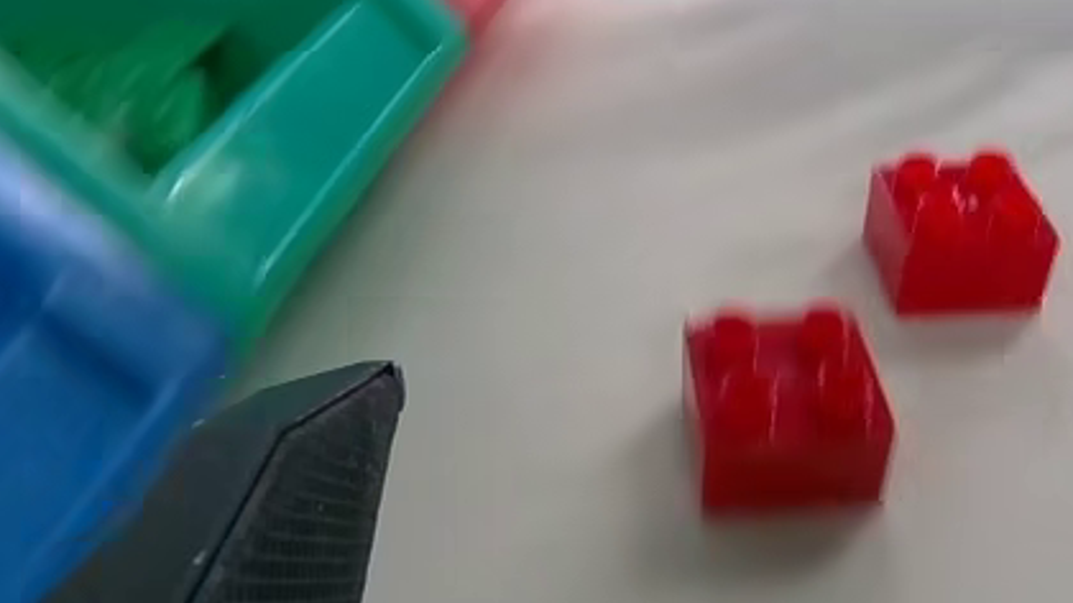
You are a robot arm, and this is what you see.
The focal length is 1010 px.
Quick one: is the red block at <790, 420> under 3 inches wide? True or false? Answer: true
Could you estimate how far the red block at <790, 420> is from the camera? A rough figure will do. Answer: 7 inches
